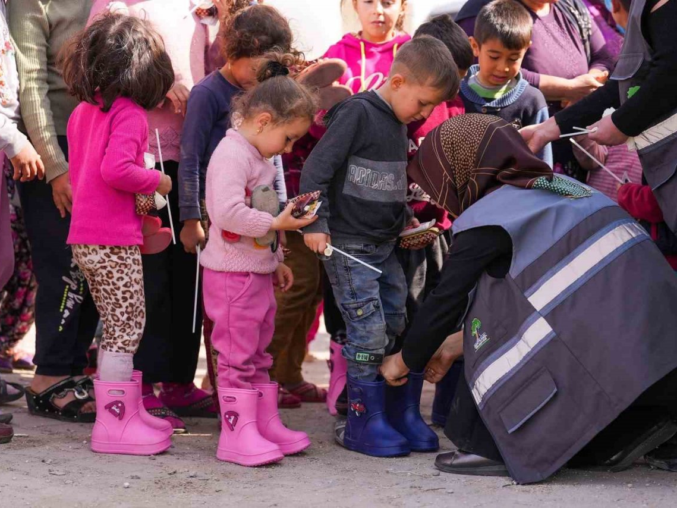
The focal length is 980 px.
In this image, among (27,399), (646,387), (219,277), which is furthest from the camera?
(27,399)

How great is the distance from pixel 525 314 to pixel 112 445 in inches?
58.1

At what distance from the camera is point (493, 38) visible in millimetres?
3952

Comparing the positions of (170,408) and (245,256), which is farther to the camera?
(170,408)

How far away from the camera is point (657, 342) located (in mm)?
2918

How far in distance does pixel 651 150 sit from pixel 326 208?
1.14 m

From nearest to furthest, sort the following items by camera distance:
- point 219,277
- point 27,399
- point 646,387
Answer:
1. point 646,387
2. point 219,277
3. point 27,399

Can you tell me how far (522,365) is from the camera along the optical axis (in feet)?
9.90

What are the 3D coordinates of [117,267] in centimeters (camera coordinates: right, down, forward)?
(-77, 5, 342)

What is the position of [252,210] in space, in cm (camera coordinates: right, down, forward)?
(-29, -14, 326)

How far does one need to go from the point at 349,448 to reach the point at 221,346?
64cm

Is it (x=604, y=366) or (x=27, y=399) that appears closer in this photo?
(x=604, y=366)

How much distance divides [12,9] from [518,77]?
2.05 meters

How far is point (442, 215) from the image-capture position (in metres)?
3.89

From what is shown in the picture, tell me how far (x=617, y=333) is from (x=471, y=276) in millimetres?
482

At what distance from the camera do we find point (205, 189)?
3597 millimetres

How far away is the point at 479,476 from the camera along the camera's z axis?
313 centimetres

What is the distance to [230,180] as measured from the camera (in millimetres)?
3272

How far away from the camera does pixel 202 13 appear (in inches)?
157

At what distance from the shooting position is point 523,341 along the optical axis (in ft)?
9.92

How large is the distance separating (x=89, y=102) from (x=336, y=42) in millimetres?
1463

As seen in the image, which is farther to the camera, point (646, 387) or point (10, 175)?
point (10, 175)

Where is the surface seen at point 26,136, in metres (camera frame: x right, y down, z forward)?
(-1.21, -0.46, 3.80)
